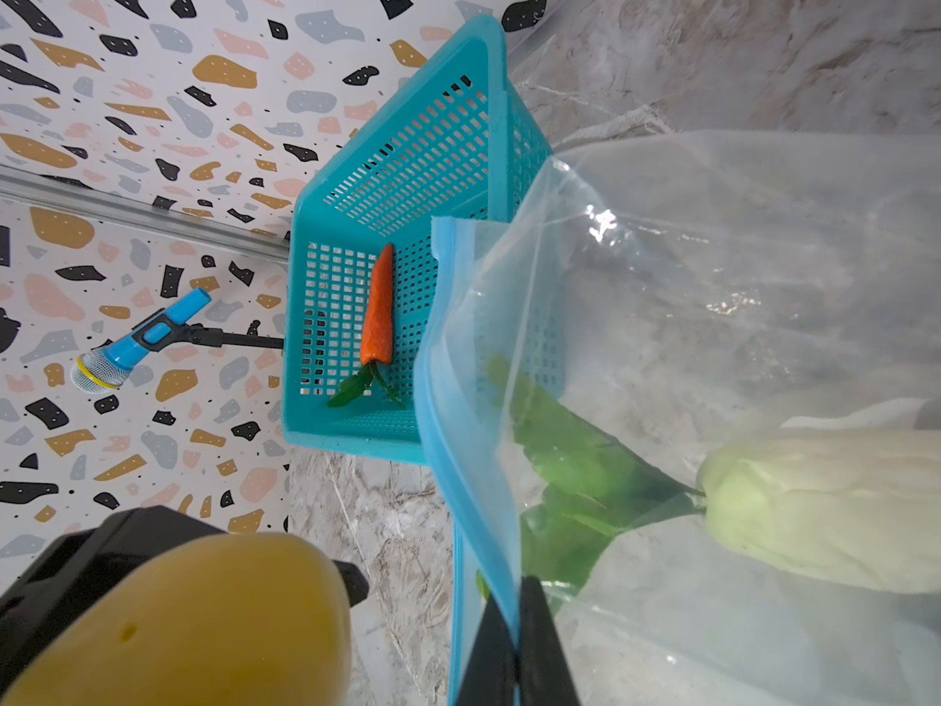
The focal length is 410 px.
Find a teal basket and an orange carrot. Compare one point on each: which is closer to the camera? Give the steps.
Teal basket: at (448, 153), depth ~ 36.0 cm
Orange carrot: at (379, 314), depth ~ 48.0 cm
Depths: 36.0 < 48.0
Answer: teal basket
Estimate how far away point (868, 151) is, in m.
0.20
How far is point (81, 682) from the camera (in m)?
0.08
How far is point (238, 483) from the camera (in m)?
0.73
